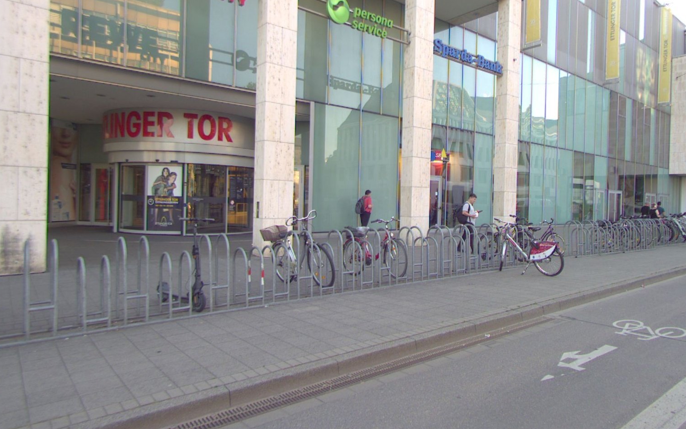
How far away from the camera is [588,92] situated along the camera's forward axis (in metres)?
27.6

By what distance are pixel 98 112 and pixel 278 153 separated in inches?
377

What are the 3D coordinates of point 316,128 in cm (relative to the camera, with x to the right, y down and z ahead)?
(-90, -288, 1567)

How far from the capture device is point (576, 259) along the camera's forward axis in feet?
37.0

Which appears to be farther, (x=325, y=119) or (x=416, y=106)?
(x=325, y=119)

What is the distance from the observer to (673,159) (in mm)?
37340

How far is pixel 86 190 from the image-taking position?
19.8 m

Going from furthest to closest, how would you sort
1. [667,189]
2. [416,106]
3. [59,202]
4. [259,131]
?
[667,189]
[59,202]
[416,106]
[259,131]

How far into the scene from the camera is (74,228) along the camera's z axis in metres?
17.2

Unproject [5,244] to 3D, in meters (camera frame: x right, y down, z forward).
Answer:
(-5.78, 0.49, 8.07)

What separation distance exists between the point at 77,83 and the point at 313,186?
7332mm

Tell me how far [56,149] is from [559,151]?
989 inches

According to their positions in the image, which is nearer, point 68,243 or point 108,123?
point 68,243

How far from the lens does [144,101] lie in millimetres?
14531

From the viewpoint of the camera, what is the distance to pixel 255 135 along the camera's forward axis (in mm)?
11143

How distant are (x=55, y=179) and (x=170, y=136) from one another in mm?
6846

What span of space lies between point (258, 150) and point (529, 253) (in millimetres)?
6655

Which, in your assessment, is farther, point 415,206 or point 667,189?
point 667,189

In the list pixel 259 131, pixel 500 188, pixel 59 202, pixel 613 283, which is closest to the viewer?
pixel 613 283

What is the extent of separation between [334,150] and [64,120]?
1150 centimetres

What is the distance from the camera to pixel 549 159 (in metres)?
25.2

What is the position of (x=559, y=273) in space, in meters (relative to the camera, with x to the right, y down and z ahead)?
(4.30, 1.13, 8.78)

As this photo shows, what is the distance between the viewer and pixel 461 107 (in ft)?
66.5
